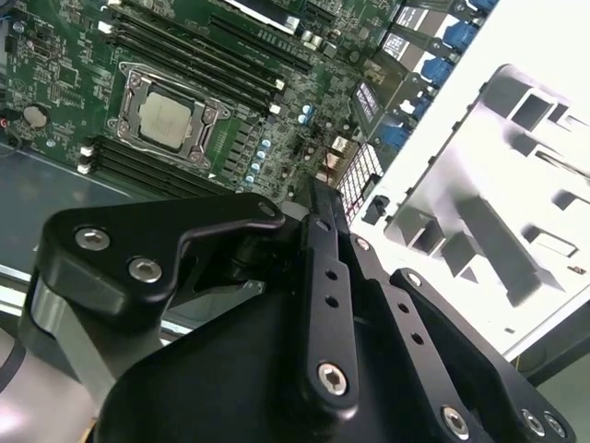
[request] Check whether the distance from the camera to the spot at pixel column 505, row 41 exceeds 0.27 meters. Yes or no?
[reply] no
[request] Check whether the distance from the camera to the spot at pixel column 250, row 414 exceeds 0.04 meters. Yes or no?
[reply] yes
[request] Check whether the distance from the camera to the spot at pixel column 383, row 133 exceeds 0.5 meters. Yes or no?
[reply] no
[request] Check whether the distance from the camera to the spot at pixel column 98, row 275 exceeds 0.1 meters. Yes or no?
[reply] no
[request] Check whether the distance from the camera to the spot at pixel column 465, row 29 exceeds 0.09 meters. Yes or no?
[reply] yes
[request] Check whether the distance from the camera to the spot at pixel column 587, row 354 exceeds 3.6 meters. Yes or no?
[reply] no
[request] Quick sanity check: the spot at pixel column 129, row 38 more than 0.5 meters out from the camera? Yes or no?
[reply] no
